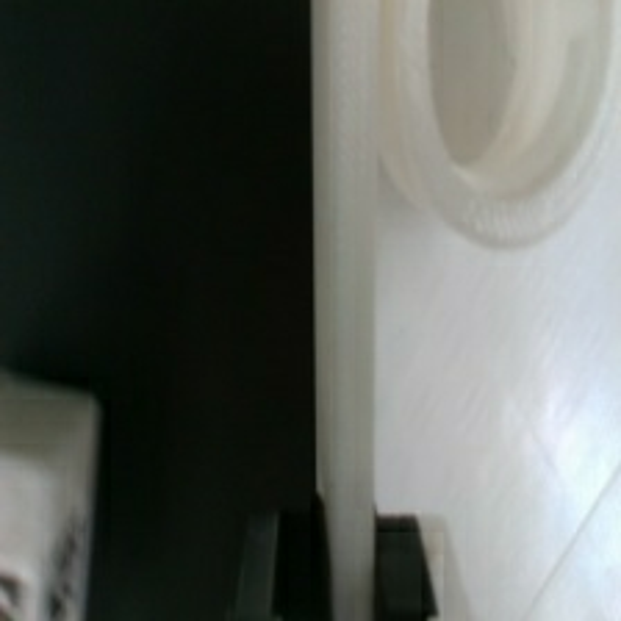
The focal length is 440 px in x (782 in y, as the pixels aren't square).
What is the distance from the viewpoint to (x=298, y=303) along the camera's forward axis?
0.483 ft

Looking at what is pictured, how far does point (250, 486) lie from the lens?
155 millimetres

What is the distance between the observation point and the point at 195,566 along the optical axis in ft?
0.517

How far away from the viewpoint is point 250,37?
136mm

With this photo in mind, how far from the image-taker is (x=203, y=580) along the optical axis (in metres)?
0.158

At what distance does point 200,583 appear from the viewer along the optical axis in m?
0.159

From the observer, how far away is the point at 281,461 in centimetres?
15.4

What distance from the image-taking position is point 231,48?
0.136 metres
